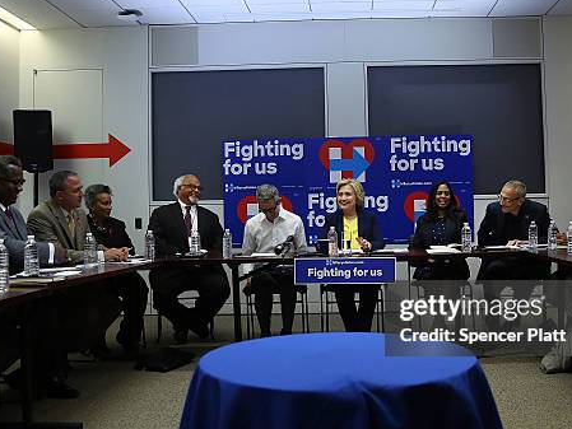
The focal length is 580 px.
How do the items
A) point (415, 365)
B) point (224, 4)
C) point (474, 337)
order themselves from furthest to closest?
point (224, 4), point (474, 337), point (415, 365)

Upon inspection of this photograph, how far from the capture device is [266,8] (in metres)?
5.86

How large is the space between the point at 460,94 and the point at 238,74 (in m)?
2.37

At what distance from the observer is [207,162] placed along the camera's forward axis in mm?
6307

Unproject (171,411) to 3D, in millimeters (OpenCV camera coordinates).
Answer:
(-584, 1007, 2971)

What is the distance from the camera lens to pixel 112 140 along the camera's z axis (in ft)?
20.9

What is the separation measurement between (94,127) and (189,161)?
3.51 feet

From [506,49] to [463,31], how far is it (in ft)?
1.61

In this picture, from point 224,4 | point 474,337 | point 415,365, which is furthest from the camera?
point 224,4

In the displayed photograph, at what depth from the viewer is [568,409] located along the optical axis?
2.79 metres

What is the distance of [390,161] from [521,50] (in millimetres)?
1812

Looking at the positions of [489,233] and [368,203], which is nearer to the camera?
[489,233]

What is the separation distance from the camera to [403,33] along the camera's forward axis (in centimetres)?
616

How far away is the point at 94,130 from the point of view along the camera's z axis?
6.37 meters

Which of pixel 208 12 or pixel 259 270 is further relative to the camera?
pixel 208 12

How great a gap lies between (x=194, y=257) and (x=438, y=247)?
1818 mm

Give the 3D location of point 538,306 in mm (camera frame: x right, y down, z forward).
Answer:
(1671, 607, 3763)

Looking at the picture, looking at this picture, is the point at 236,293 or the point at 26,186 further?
the point at 26,186

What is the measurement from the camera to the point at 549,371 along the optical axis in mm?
3452

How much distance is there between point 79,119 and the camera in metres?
6.41

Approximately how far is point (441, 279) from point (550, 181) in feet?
7.81

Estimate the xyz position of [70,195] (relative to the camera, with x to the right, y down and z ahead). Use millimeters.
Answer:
(-1419, -125, 3924)

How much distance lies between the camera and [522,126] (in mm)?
6062
